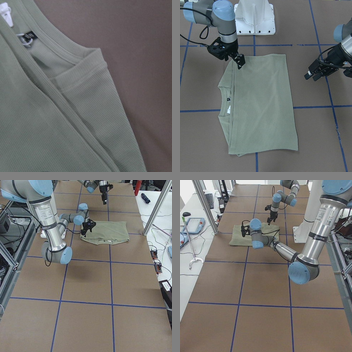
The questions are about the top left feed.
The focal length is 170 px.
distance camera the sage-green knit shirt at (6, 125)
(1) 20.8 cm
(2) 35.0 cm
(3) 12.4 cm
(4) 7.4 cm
1
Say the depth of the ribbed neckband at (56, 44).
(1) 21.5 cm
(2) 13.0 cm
1
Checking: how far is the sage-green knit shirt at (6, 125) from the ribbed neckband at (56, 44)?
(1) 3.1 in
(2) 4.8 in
2
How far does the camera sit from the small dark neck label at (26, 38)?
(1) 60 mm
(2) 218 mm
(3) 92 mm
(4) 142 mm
2
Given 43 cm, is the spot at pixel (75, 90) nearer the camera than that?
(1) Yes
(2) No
1
